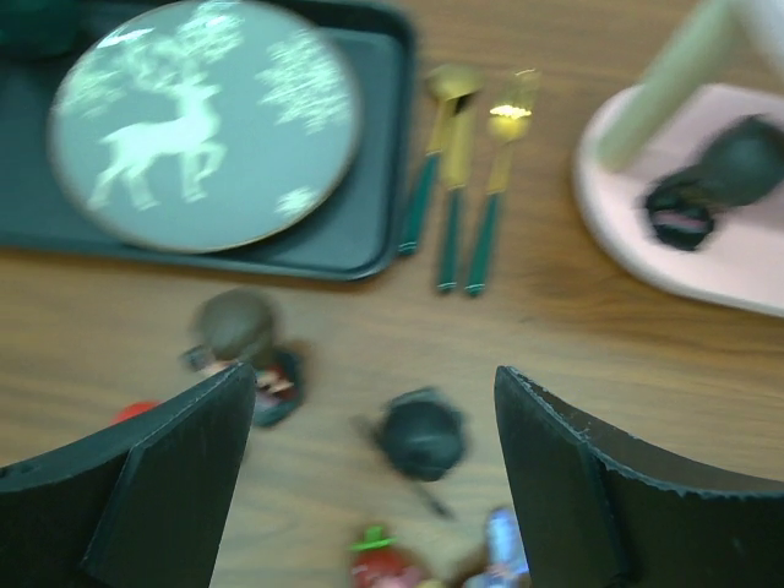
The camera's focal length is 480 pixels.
true width of the small dark toy @ (420, 431): 4 cm
true distance the small dark toy @ (420, 431) to the brown-haired toy @ (239, 343): 10 cm
less depth (the brown-haired toy @ (239, 343) vs the reindeer plate): the brown-haired toy
distance from camera to the tray: 35 cm
